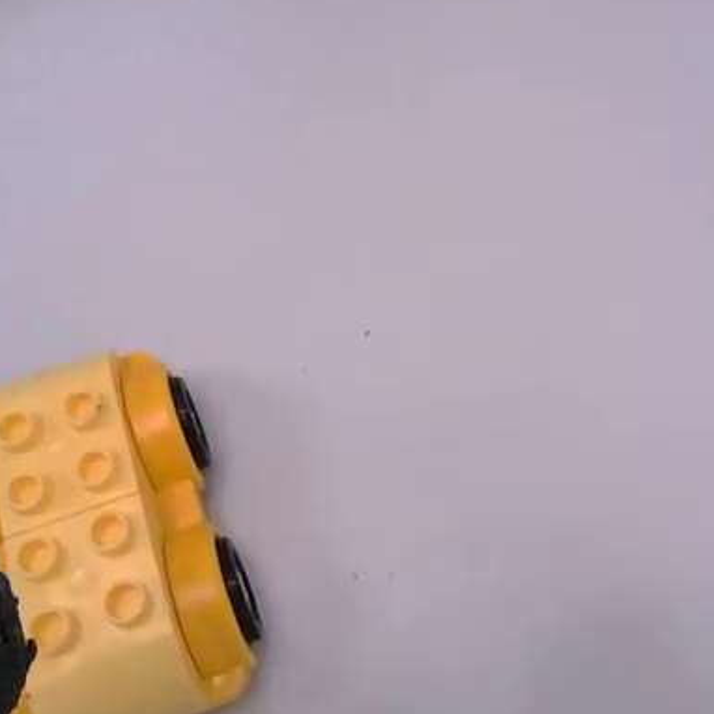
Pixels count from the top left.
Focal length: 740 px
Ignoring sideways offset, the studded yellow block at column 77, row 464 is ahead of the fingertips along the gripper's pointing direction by 6.9 cm.
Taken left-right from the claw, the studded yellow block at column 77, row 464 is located 6.9 cm left.
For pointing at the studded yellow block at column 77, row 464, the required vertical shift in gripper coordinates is down.
